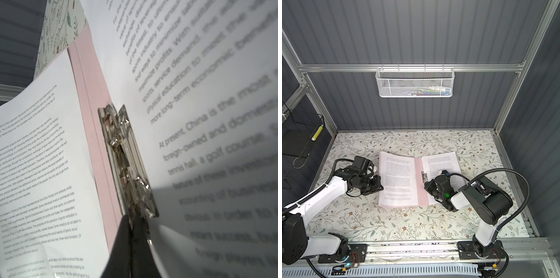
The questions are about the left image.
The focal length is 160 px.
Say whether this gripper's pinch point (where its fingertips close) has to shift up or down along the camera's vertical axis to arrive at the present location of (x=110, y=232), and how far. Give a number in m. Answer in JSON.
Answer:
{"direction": "down", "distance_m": 0.020}

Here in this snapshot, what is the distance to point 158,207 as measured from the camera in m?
0.092

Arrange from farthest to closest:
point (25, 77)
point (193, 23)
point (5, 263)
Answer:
point (25, 77), point (5, 263), point (193, 23)

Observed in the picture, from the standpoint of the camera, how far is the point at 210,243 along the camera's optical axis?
0.071 m

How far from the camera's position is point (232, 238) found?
6.5 cm

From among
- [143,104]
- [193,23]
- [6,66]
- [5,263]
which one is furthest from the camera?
[6,66]

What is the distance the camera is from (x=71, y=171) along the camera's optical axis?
0.151 meters

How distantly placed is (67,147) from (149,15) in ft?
0.423

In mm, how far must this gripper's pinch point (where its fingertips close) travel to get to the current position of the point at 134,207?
12

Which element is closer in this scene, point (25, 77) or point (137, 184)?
point (137, 184)

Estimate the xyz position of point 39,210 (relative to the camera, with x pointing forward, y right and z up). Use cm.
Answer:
(16.2, -10.6, -7.1)

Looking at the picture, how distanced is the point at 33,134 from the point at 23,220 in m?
0.092

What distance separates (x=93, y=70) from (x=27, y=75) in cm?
63.1

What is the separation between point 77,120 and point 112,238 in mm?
104

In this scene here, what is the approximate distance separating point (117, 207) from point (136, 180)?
3.2cm

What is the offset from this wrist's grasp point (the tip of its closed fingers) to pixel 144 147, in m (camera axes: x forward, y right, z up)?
(0.003, 0.008, 0.044)

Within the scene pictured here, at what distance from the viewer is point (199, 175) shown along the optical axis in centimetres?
7.3

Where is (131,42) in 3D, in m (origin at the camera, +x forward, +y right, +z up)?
(0.096, -0.005, 0.056)

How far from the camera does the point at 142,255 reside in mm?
66

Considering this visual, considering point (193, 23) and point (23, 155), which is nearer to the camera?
point (193, 23)

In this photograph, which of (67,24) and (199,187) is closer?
(199,187)

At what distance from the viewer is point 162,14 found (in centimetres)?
7.5

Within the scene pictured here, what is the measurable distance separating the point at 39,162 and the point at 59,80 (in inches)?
3.50

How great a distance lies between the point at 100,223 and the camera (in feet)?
0.428

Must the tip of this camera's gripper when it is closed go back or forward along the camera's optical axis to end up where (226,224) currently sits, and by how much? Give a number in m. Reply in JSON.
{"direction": "back", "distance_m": 0.029}

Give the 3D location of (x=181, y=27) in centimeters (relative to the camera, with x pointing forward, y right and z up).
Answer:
(6.9, 1.9, 4.6)

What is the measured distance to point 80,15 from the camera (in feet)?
0.590
